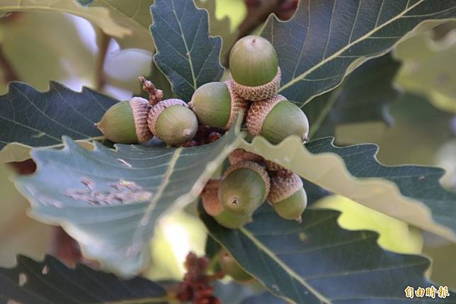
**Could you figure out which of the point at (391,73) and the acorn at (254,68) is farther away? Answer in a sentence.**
Between the point at (391,73) and the acorn at (254,68), the greater distance from the camera belongs to the point at (391,73).

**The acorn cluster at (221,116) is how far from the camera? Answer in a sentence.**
Relative to the camera, the acorn cluster at (221,116) sits at a depth of 32.9 cm.

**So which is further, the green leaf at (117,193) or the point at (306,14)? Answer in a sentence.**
Seen from the camera, of the green leaf at (117,193) and the point at (306,14) the further one is the point at (306,14).

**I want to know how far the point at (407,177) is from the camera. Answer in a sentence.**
The range from the camera to the point at (407,177) is 31.7 cm.

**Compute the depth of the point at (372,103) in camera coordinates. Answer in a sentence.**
The depth of the point at (372,103) is 49.3 cm.

